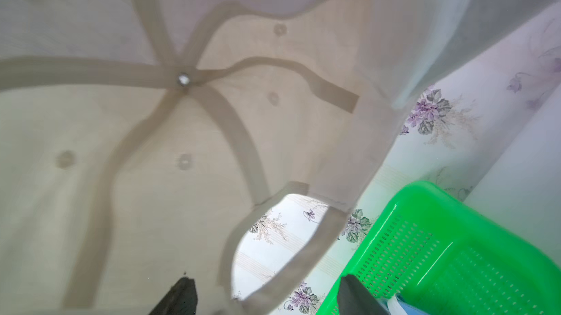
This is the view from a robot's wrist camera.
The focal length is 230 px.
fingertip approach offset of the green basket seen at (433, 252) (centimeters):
19
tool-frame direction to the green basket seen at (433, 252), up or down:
down
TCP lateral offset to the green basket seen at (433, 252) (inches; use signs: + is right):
10
